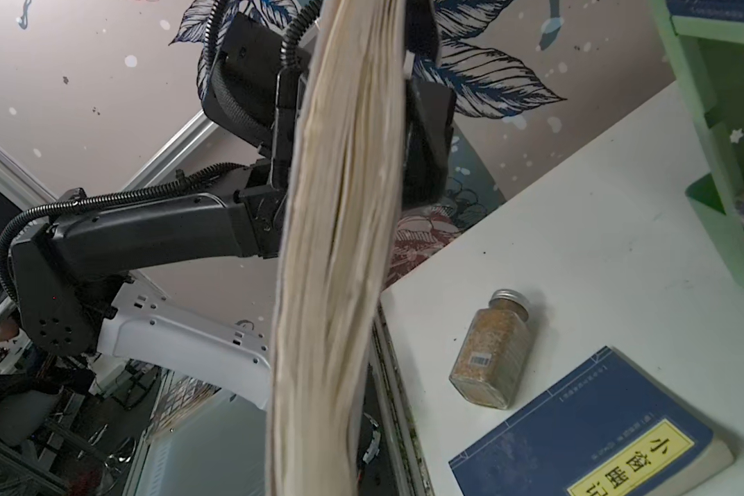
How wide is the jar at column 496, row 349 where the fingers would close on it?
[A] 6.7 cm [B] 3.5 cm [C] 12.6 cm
[A] 6.7 cm
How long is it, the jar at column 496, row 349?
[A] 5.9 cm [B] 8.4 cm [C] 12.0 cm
[C] 12.0 cm
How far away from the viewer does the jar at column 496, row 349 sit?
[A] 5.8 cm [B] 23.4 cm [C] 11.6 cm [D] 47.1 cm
[D] 47.1 cm
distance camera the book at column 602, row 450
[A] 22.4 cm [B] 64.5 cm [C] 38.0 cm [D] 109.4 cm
[C] 38.0 cm
